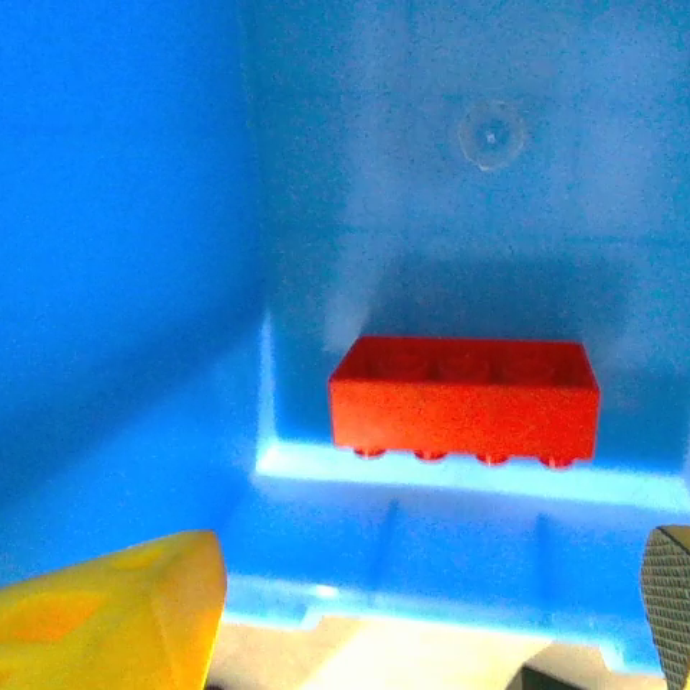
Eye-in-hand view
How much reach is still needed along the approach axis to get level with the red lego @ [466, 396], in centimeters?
about 4.6 cm
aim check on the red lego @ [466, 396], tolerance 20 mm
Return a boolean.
true
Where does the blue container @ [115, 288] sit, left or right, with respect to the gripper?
left
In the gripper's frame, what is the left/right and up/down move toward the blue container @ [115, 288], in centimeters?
5.9 cm left, 3.6 cm up
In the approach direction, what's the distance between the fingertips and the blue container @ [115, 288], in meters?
about 0.030 m
